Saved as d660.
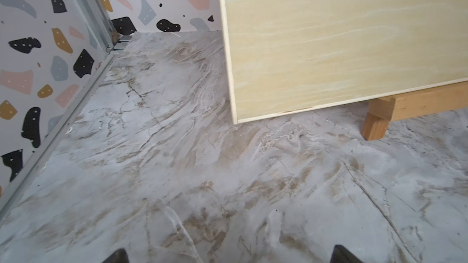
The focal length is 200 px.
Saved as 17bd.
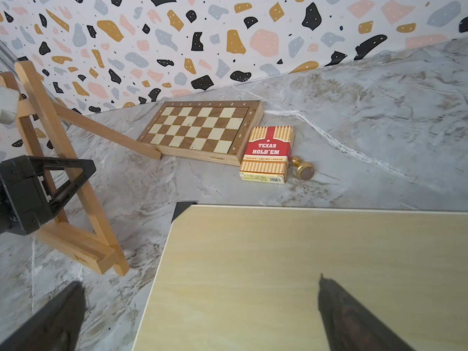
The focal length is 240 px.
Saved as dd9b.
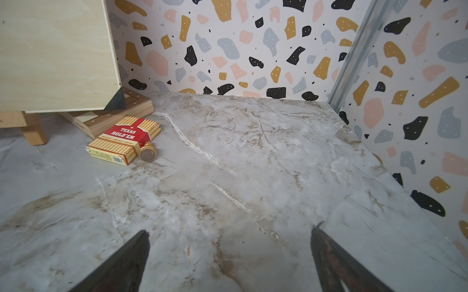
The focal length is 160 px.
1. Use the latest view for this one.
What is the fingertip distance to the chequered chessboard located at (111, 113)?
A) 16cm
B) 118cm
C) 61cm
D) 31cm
D) 31cm
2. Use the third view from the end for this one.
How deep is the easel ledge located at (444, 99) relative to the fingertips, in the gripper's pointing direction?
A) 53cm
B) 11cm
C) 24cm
B) 11cm
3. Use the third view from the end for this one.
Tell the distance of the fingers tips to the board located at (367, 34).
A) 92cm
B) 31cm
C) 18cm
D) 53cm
C) 18cm
